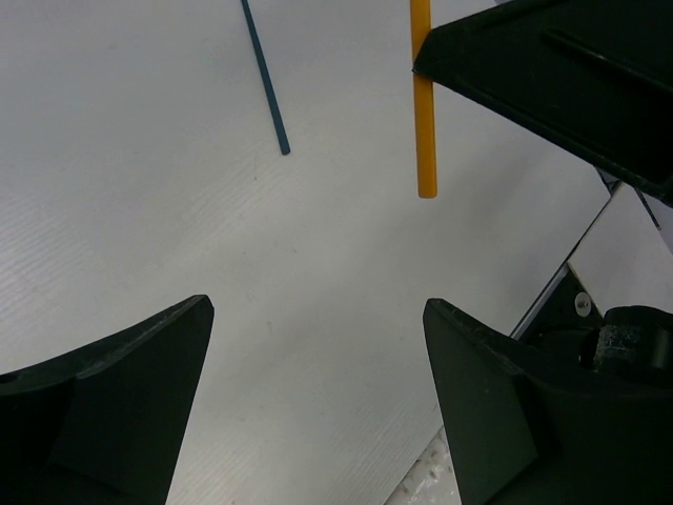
> Determine whether the dark blue stick at (271, 100) is positioned to the right of the gripper in the frame.
No.
> Are the gripper fingertips closer than 10 centimetres to the orange stick at (424, 99)?
Yes.
> Robot self-check: advance 50 centimetres in gripper direction; still short of the dark blue stick at (271, 100)?
No.
